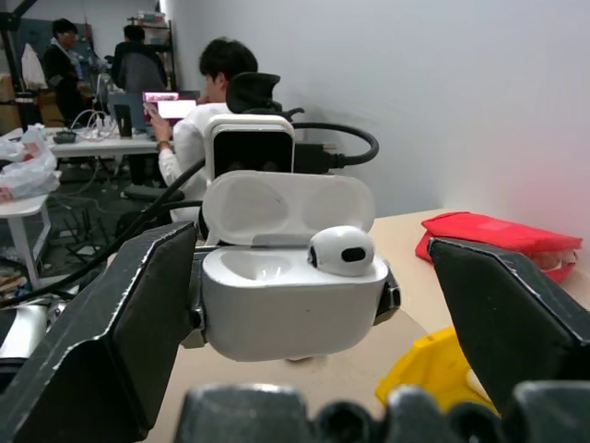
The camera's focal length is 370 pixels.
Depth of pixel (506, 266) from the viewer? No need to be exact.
Its depth is about 7 centimetres.
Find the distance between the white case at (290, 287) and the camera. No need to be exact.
Depth: 10 centimetres.
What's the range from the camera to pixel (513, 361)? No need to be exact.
Maybe 7 centimetres.
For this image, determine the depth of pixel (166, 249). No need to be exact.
It's roughly 8 centimetres from the lens.
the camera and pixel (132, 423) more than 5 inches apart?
No.
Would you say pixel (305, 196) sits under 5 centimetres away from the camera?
No.
